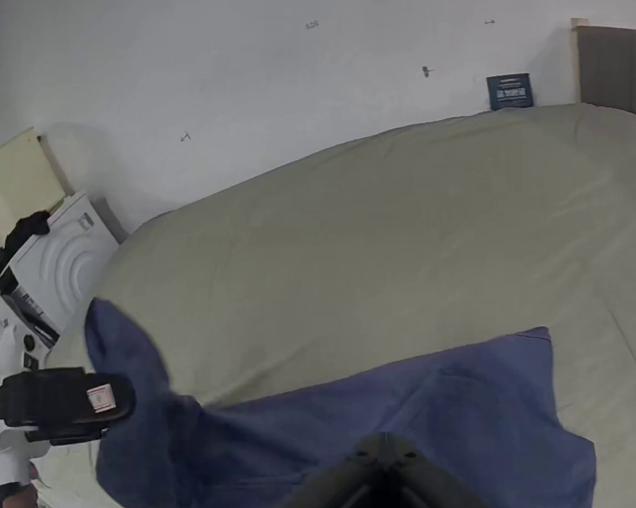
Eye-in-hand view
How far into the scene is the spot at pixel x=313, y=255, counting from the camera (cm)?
approximately 55.4 cm

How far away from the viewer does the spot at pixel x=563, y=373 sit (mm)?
approximately 226 mm

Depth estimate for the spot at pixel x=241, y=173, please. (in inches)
approximately 51.7 in

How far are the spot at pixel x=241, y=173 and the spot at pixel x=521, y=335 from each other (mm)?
approximately 1257 mm

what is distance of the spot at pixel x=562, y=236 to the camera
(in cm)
approximately 35.7 cm

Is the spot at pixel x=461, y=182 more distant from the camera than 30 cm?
yes

